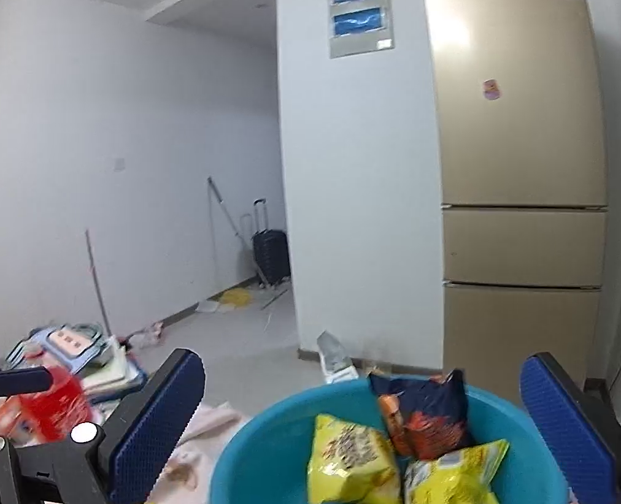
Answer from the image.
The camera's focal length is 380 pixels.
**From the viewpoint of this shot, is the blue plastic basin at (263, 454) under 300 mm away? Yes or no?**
No

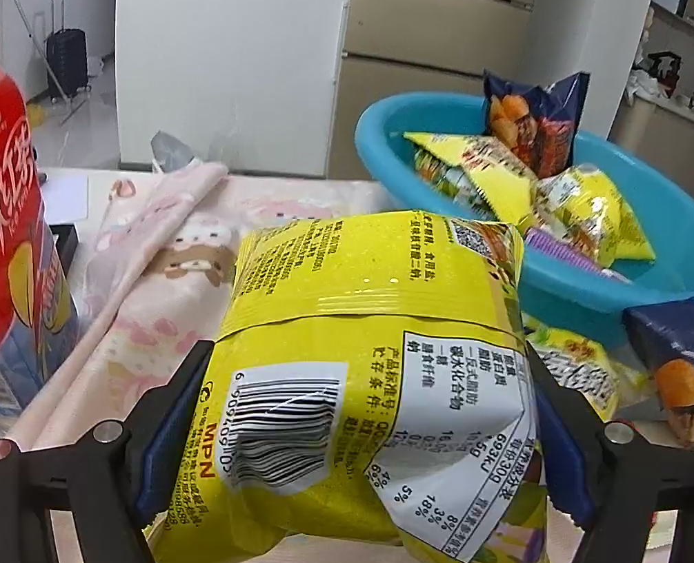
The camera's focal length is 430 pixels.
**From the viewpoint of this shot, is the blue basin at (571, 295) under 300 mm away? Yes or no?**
Yes

